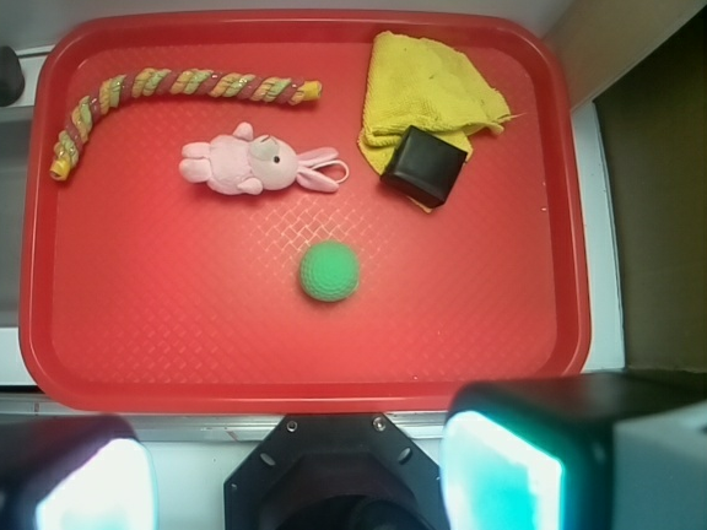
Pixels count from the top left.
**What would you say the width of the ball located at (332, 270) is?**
3.9 cm

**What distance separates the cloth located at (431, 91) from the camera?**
28.2 cm

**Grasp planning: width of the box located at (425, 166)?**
4.6 cm

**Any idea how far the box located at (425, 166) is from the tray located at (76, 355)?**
27.9 cm

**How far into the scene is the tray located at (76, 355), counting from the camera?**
28.5 cm

